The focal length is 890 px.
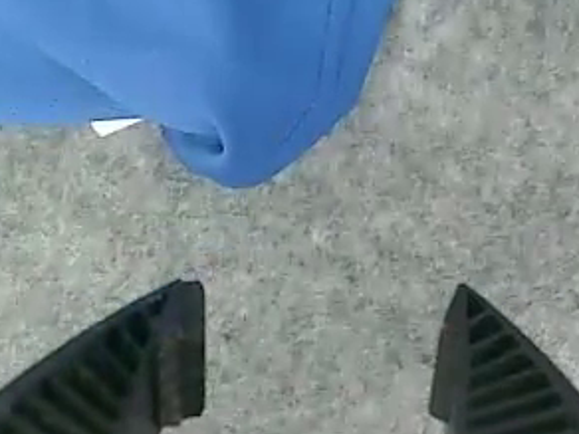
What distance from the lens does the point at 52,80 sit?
0.697ft

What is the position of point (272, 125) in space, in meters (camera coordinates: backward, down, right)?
(-0.215, -0.022, -0.004)

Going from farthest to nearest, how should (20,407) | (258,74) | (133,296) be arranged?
1. (133,296)
2. (258,74)
3. (20,407)

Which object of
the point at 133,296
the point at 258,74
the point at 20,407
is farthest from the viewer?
the point at 133,296

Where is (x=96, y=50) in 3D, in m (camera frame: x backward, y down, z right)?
(-0.205, -0.039, -0.045)

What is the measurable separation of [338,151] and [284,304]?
0.152ft

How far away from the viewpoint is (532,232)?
24.6 cm

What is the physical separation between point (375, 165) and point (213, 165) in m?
0.04

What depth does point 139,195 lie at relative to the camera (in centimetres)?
23.3

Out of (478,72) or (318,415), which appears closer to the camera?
(478,72)

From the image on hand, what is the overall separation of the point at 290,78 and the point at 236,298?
2.63 inches

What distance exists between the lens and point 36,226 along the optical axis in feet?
0.77

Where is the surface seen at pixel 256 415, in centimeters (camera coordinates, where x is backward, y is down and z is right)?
(-26.2, 5.7, -1.0)

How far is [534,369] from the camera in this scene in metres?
0.11

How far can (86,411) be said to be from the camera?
104 mm

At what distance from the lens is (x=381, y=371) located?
0.26 metres

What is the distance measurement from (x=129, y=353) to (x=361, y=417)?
161 mm

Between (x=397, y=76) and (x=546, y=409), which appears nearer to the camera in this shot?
(x=546, y=409)

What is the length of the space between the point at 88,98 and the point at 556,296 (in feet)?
0.46

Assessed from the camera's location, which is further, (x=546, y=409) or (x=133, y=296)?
(x=133, y=296)

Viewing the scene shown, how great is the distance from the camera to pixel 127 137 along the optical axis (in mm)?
227

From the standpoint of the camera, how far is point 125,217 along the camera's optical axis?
23.5cm

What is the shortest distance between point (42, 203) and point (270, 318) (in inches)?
2.74
